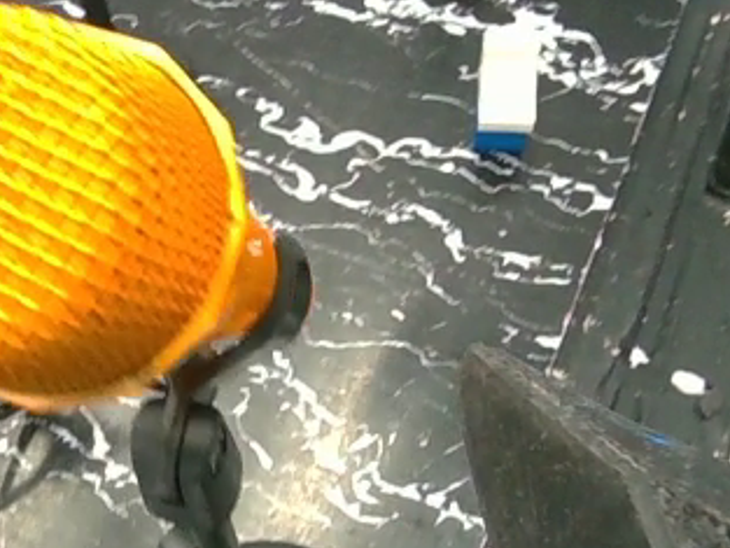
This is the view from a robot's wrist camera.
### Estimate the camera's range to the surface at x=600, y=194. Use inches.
23.7in

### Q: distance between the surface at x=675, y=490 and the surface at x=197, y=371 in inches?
5.0in

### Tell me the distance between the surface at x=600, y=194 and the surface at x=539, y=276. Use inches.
2.9in

